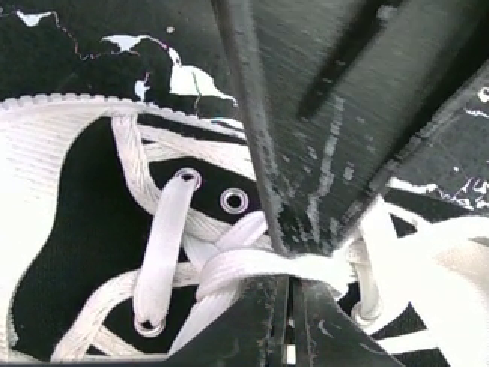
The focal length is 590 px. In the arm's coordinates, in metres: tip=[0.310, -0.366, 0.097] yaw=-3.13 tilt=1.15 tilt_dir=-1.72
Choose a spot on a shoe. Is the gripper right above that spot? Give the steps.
Shoe: at (54, 229)
Spot straight below the gripper: (295, 274)
Gap right in the picture ≈ -0.061 m
Gap up in the picture ≈ 0.015 m
Picture right, in the arm's axes = (cos(yaw), sin(yaw)) = (cos(-3.13), sin(-3.13)) = (-1.000, -0.012)
Picture up, in the arm's axes = (-sin(yaw), cos(yaw)) = (0.012, -1.000)
Move = gap right * picture right + gap up * picture up = -0.061 * (-1.000, -0.012) + 0.015 * (0.012, -1.000) = (0.061, -0.014) m
Target = tip + move = (0.310, -0.366) + (0.061, -0.014) = (0.371, -0.380) m
Distance to move = sqrt(0.061^2 + (-0.014)^2) = 0.063 m
Lined up (within 0.02 m)? 0.063 >= 0.02, so no
